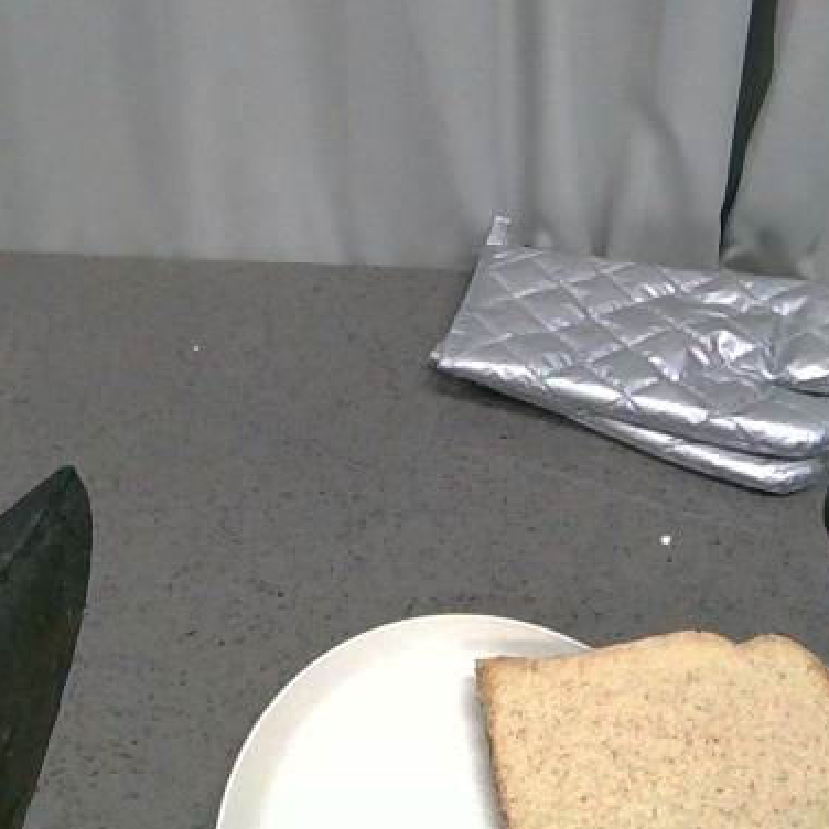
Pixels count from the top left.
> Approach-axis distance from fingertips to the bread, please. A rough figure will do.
roughly 136 millimetres
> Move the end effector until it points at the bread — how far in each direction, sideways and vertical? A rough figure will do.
right 115 millimetres and down 241 millimetres
